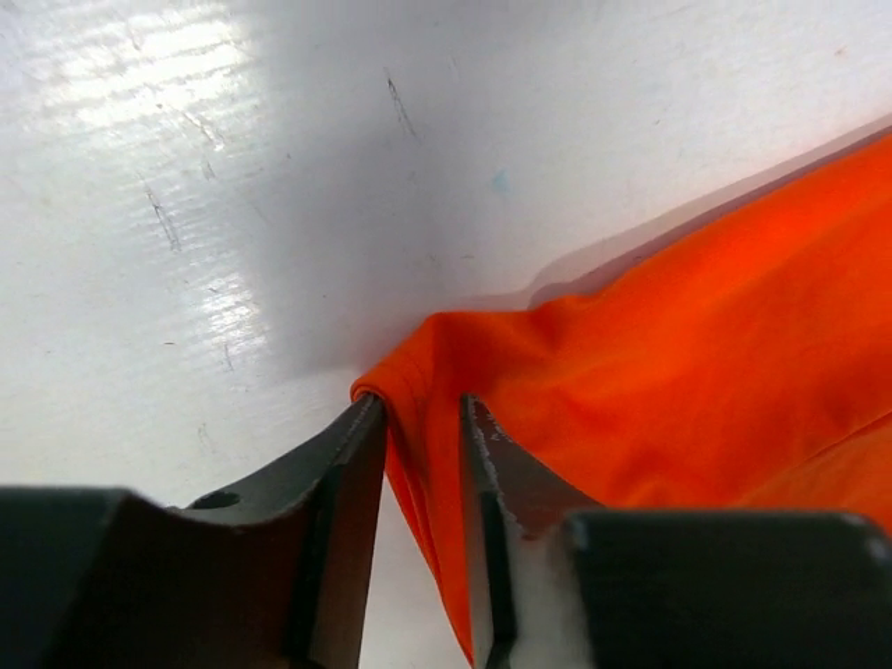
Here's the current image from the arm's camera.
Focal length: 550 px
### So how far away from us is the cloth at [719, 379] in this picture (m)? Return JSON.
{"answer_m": 0.185}

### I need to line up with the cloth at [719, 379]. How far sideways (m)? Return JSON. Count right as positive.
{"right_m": 0.100}

